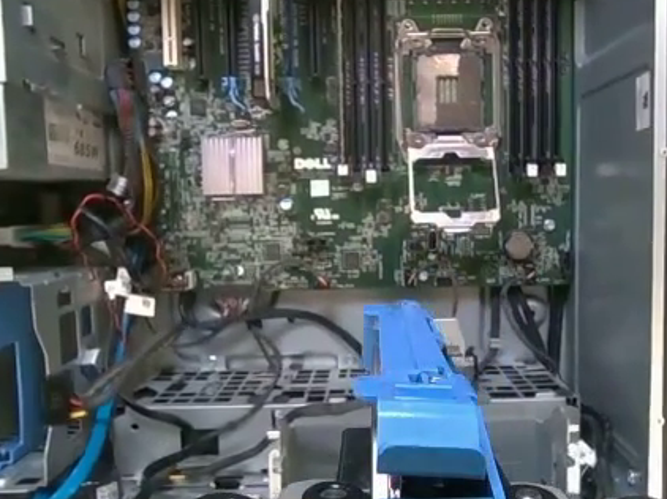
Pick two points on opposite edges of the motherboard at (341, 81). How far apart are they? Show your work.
Physical size ≈ 31.2 cm
Edges: (144, 81), (569, 81)
Size in the image = 569 − 144 = 425 px
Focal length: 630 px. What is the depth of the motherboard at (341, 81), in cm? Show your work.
Depth = focal length × physical size ÷ size in the image = 630 × 31.2 ÷ 425 = 46.2 cm
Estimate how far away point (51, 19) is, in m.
0.360
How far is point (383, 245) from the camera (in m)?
0.474
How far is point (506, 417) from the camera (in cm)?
39.8
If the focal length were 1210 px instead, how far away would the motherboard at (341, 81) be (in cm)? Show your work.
Depth = focal length × physical size ÷ size in the image = 1210 × 31.2 ÷ 425 = 88.8 cm
